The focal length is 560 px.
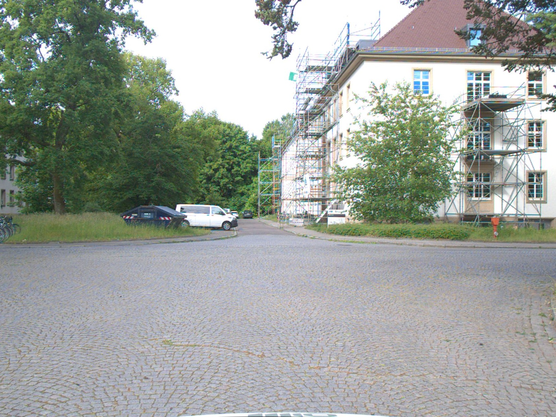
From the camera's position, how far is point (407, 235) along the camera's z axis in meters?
30.2

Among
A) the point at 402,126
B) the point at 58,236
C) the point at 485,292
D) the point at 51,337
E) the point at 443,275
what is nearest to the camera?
the point at 51,337

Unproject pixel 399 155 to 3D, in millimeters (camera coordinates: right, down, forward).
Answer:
(7531, -3139, 34960)

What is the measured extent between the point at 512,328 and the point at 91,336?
5.57 metres

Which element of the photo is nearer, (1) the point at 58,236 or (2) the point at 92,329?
(2) the point at 92,329

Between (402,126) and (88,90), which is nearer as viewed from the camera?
(402,126)

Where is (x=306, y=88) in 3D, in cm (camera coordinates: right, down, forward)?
(265, -1083, 5297)

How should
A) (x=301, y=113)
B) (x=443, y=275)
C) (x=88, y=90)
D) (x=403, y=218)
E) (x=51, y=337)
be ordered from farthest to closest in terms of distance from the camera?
(x=301, y=113) > (x=88, y=90) > (x=403, y=218) > (x=443, y=275) > (x=51, y=337)

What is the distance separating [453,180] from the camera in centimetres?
4037

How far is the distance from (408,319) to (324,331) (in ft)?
5.16

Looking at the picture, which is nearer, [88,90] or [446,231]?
[446,231]

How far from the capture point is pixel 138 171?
59493 millimetres

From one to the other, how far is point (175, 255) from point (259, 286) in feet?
25.9

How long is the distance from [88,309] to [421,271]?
8985mm

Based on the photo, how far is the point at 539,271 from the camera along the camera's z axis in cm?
1526

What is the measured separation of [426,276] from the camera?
529 inches

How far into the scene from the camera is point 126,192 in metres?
61.7

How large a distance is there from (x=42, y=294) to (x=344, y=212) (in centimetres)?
3140

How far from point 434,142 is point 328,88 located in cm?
1577

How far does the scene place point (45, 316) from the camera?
313 inches

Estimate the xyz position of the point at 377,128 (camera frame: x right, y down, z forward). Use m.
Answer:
(7.05, -5.44, 40.02)

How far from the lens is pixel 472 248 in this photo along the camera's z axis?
23.8 metres

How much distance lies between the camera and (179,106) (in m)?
72.1
